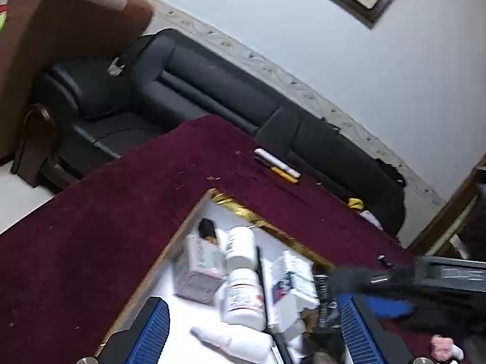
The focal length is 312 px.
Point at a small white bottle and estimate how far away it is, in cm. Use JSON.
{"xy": [236, 339], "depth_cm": 22.4}
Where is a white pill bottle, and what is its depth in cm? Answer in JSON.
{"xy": [240, 281], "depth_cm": 26.7}
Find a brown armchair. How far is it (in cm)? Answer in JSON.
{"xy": [13, 59], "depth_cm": 74.0}
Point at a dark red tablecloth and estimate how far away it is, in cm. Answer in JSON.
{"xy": [38, 266], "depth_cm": 17.8}
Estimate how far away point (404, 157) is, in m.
1.796
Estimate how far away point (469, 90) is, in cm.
151.9
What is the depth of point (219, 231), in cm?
36.4
